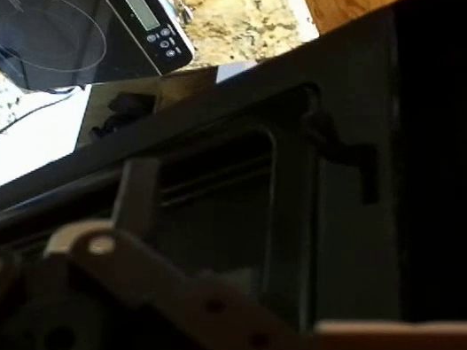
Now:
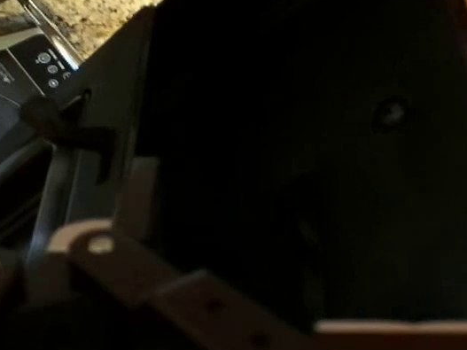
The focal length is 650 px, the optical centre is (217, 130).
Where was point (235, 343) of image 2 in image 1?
on the gripper
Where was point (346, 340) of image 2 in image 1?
on the gripper
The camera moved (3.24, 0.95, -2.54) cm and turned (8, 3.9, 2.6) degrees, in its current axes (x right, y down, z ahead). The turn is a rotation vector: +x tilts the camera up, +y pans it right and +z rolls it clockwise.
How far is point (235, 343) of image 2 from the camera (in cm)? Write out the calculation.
Match in image 1: it moves with the camera, so can't triangulate
Depth by eye ≈ 8.5 cm
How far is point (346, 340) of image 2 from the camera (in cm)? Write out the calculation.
Match in image 1: it moves with the camera, so can't triangulate
Depth by eye ≈ 9.4 cm
